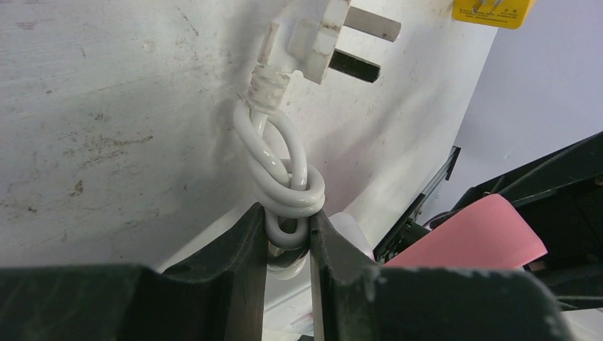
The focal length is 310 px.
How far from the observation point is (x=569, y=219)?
0.187 metres

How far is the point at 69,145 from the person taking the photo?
8.5cm

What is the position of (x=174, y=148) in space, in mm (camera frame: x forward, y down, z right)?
(112, -10, -46)

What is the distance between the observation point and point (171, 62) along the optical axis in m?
0.098

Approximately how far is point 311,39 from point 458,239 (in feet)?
0.355

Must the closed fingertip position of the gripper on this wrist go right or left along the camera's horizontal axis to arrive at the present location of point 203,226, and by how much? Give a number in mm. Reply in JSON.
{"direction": "left", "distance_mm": 40}

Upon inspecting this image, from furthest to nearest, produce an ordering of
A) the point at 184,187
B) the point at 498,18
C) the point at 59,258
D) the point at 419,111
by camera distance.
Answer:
the point at 419,111 → the point at 498,18 → the point at 184,187 → the point at 59,258

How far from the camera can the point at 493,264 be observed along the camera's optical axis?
132 mm

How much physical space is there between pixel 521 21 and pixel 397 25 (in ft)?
0.787

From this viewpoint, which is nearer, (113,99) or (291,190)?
(113,99)

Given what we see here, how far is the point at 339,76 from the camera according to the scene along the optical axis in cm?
18.1

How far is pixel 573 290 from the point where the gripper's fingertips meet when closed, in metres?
0.152

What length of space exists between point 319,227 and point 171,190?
59 mm

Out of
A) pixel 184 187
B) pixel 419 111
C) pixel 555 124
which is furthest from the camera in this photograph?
pixel 555 124

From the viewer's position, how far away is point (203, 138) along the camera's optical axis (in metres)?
0.121

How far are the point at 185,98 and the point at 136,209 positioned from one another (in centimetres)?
4.4

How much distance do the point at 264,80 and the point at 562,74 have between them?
2.152 ft

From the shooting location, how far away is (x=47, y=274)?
0.033 m

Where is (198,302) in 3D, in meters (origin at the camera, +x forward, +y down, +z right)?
(0.049, 0.020, -0.016)

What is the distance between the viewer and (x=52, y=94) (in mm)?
77

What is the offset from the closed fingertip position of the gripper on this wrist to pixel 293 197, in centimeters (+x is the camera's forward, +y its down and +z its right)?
(-3.1, -0.8, 0.3)

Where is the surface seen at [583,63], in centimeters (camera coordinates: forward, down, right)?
(51.2, -18.7, 47.7)

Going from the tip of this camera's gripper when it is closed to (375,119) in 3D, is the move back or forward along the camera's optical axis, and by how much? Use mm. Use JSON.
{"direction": "forward", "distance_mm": 102}

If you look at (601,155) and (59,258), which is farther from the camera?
(601,155)

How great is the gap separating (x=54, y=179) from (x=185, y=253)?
0.218 ft

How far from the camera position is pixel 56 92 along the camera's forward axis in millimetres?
77
